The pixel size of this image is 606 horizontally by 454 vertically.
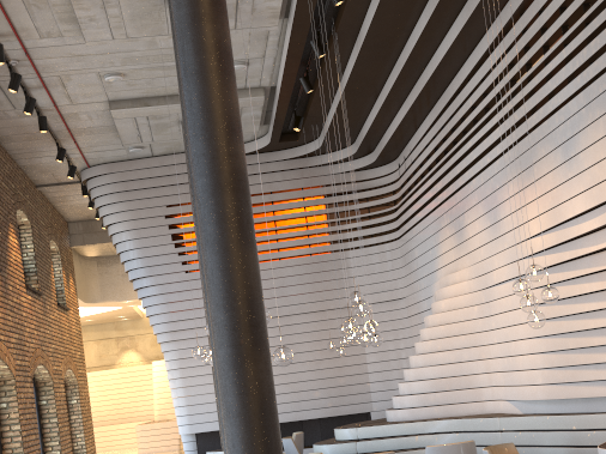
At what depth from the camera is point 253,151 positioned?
19.8 m

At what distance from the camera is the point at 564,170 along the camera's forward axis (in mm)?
10216

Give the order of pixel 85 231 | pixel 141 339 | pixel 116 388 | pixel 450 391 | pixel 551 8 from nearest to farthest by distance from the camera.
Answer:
pixel 551 8 → pixel 450 391 → pixel 85 231 → pixel 116 388 → pixel 141 339

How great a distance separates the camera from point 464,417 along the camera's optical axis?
43.9ft

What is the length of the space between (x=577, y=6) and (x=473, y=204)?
430cm

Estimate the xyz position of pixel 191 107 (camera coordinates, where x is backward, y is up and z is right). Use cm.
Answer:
(-726, 79, -75)

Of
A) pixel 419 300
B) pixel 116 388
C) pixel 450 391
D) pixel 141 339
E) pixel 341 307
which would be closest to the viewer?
pixel 450 391

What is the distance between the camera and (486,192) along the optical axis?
1299cm

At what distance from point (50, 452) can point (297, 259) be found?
5922 millimetres

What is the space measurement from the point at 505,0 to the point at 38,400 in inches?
491

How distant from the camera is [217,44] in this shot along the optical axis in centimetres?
729

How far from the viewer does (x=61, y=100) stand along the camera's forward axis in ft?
51.9

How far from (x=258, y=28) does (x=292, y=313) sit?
7549 mm

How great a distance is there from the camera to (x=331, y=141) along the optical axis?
19.0m

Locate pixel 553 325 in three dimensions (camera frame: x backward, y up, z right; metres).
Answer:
(-11.38, -1.07, 2.74)

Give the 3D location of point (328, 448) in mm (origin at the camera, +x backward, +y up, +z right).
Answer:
(-14346, -3054, 354)

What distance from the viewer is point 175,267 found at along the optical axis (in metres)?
20.0

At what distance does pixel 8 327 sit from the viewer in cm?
1627

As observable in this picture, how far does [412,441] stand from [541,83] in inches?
210

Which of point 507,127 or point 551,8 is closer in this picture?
point 551,8

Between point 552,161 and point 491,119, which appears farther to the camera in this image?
point 491,119

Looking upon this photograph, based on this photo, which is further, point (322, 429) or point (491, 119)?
point (322, 429)

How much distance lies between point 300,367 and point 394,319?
79.3 inches
